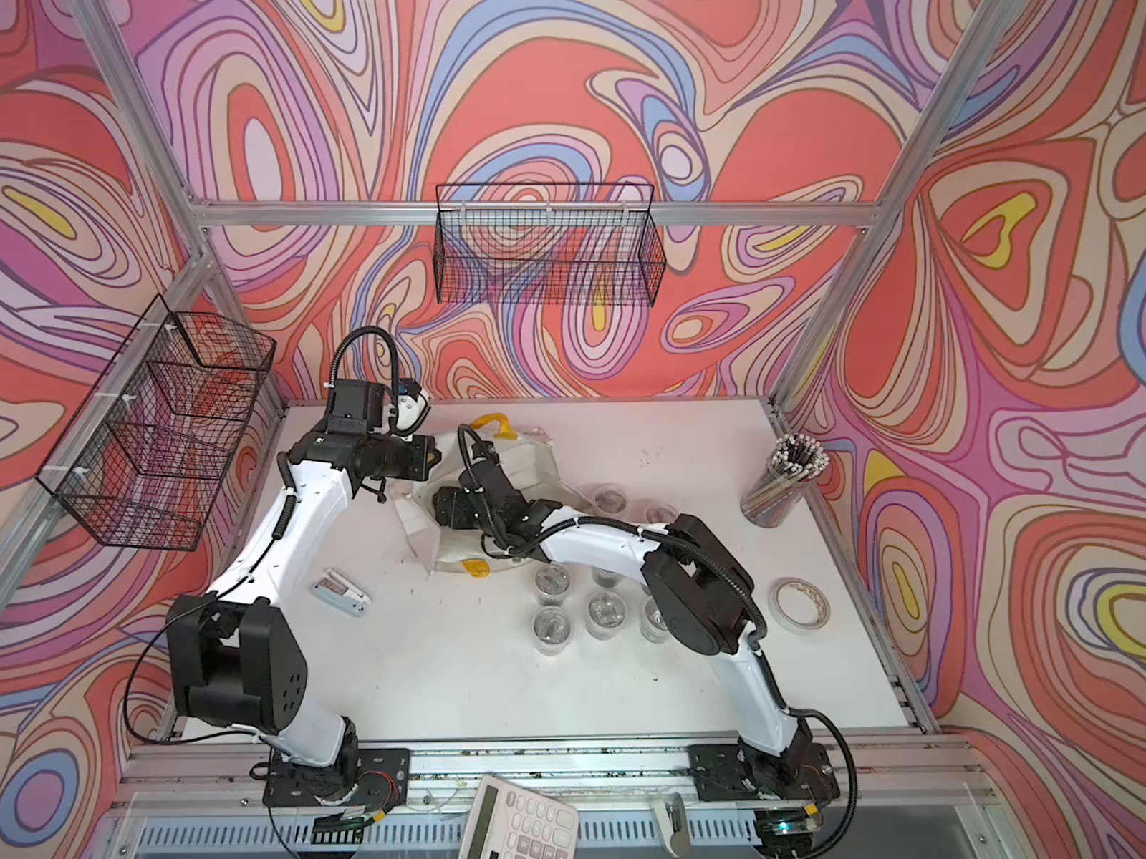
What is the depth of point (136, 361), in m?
0.750
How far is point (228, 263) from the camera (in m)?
0.987
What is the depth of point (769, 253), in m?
0.990
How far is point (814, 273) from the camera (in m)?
1.019
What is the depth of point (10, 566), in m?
0.558
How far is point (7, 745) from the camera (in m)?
0.583
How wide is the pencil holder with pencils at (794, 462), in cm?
10.2
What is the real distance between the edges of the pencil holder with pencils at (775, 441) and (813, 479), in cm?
8.6
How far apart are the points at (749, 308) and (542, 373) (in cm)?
45.4
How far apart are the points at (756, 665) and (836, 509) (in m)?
0.639
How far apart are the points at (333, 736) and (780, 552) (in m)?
0.829
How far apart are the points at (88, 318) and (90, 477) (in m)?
0.220
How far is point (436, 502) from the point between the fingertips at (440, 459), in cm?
7.1
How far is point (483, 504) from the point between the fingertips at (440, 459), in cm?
14.8
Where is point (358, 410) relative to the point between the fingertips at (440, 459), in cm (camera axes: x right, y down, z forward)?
-7.6, -6.4, -19.9
